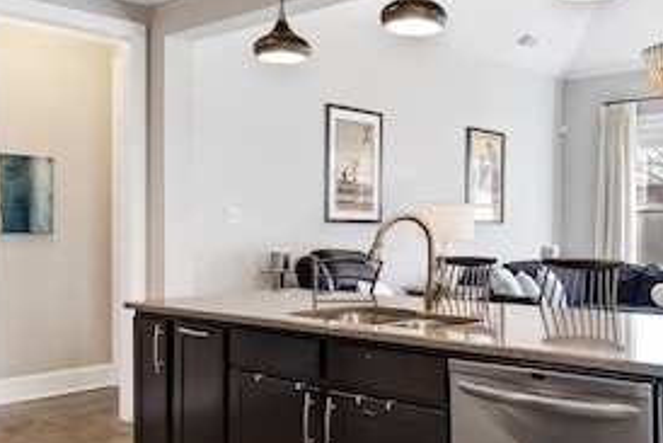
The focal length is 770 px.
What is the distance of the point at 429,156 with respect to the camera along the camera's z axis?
7.12 m

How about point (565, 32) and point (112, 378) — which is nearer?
point (112, 378)

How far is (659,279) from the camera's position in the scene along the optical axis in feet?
22.9

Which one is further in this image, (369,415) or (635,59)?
(635,59)

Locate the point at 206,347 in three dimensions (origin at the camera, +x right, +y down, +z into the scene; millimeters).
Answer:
(-459, 484, 2998)

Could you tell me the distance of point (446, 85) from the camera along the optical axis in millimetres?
7297

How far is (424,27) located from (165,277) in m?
2.59

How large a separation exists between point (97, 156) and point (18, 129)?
600mm

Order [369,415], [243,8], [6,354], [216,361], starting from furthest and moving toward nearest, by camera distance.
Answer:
1. [6,354]
2. [243,8]
3. [216,361]
4. [369,415]

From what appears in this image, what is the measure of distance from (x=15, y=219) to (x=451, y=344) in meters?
4.53

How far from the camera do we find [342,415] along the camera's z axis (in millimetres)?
2416

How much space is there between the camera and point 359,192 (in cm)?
650

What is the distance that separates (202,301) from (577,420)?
1972mm

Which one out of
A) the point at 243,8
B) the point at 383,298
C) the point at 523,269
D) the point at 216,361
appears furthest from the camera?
the point at 523,269

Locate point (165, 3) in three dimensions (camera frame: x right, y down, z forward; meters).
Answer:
(-0.99, -1.34, 5.00)

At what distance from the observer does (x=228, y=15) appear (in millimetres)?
4520

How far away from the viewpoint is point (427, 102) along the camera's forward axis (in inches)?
280

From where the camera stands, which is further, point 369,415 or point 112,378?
point 112,378

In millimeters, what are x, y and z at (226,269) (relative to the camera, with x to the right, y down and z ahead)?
(-722, 354, 5624)

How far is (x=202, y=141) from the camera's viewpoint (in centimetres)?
548

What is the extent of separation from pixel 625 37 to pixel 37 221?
572 cm

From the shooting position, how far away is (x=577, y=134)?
8602 millimetres

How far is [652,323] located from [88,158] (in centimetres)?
482
